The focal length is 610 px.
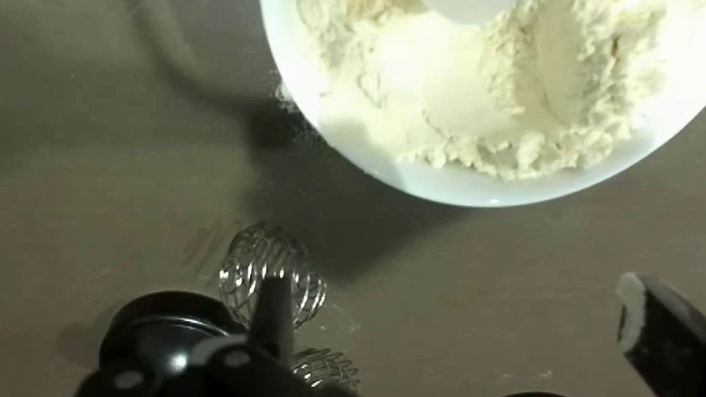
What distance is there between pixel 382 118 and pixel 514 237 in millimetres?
134

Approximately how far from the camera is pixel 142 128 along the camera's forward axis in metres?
0.297

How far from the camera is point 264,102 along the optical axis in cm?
29.1

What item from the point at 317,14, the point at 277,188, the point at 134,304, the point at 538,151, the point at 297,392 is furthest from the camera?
the point at 134,304

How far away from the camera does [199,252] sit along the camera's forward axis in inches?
13.20

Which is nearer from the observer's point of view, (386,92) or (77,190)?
(386,92)

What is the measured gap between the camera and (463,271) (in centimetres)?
34.4

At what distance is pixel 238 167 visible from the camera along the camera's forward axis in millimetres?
308

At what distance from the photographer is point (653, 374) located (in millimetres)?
142

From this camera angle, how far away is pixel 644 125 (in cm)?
22.2

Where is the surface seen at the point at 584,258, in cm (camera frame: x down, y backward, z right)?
(3.4, -33.9, 12.8)

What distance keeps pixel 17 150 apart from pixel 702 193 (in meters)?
0.347

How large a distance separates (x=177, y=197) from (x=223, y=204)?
0.024 metres

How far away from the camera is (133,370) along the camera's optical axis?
0.106m

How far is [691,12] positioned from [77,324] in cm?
34.4

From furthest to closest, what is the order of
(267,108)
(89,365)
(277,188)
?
(89,365) → (277,188) → (267,108)

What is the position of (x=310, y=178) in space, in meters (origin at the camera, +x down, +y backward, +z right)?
(-0.010, -0.312, -0.022)

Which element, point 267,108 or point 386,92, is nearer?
point 386,92

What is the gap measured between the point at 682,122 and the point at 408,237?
0.491ft

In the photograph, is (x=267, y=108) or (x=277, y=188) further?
(x=277, y=188)

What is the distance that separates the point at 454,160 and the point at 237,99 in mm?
108

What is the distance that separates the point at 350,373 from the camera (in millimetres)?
385

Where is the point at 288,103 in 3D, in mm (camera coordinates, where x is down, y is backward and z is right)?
(-45, -291, -30)
